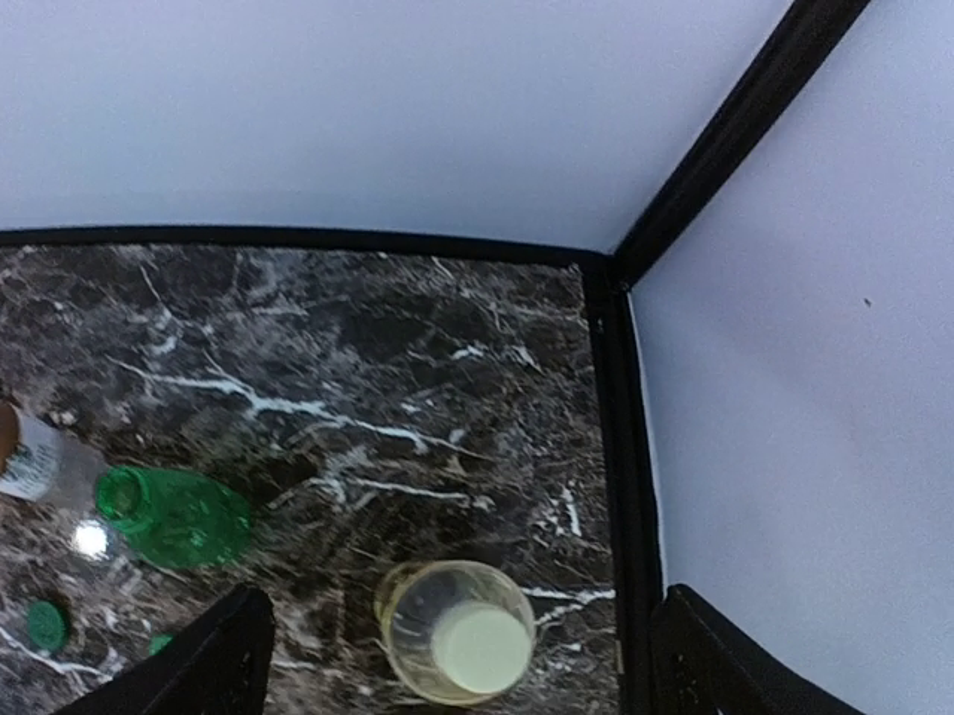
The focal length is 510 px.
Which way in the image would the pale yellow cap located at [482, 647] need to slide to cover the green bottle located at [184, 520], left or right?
left

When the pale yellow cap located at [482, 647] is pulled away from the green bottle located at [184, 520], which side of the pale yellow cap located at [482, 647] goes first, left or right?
right

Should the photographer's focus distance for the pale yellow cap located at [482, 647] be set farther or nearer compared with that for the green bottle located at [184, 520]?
nearer

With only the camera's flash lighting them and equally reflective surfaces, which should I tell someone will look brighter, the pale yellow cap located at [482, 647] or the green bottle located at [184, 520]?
the pale yellow cap

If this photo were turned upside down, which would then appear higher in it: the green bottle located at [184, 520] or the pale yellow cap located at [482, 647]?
the pale yellow cap

